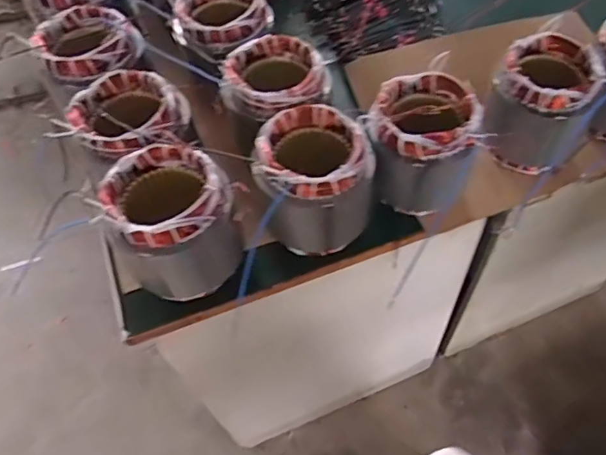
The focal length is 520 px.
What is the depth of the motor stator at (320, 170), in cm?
71.2
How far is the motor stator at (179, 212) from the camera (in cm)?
67.1
